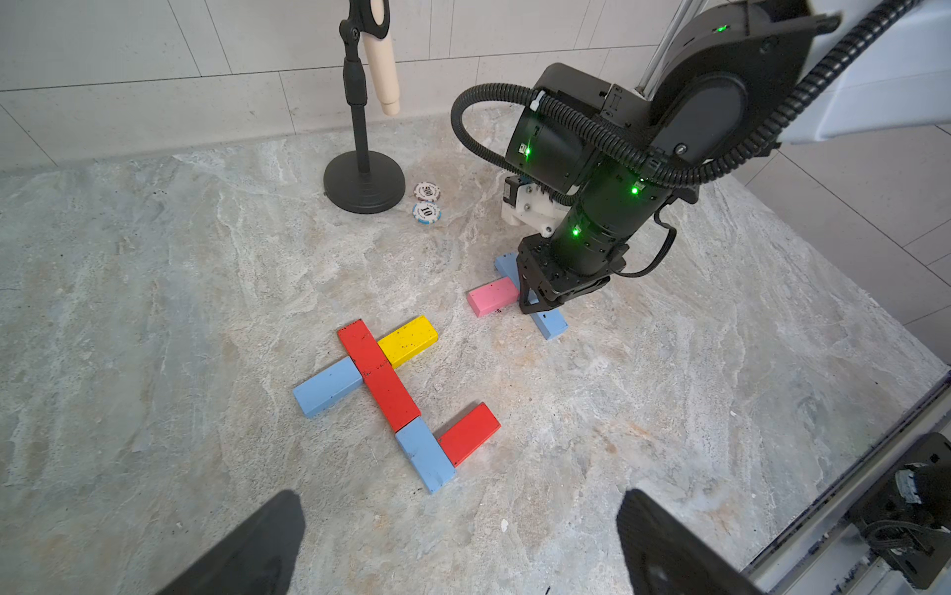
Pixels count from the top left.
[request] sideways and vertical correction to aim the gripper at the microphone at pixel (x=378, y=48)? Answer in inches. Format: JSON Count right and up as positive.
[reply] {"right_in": -3.7, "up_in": 6.5}
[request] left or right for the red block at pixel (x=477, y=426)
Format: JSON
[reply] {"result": "right"}
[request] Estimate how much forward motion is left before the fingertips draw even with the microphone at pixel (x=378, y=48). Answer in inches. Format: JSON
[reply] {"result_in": 15.4}
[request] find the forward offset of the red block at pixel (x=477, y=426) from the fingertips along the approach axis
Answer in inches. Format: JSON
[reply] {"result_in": 7.2}
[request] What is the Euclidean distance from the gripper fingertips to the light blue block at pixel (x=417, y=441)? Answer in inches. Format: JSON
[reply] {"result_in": 9.0}
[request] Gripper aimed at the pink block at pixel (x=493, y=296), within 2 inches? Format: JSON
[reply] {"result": false}
